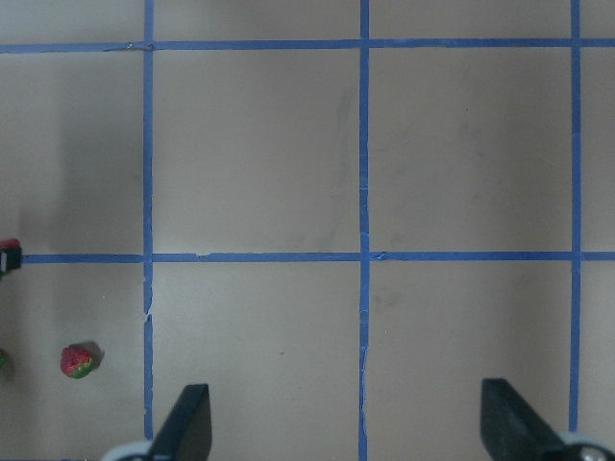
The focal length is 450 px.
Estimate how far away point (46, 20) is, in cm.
49.8
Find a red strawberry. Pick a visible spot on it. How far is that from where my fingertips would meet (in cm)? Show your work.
Where the fingertips would meet: at (342, 392), depth ≈ 16.0 cm
Red strawberry: at (78, 360), depth ≈ 48.1 cm
Forward = object depth − fingertip depth = 48.1 − 16.0 = 32.1 cm
Right of the fingertips ≈ -26.2 cm
Down from the fingertips ≈ 8.2 cm
Distance = √(forward² + right² + down²) = √(32.1² + (-26.2)² + 8.2²) = 42.2 cm
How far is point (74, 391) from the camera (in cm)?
50.4
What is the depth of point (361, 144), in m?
0.497
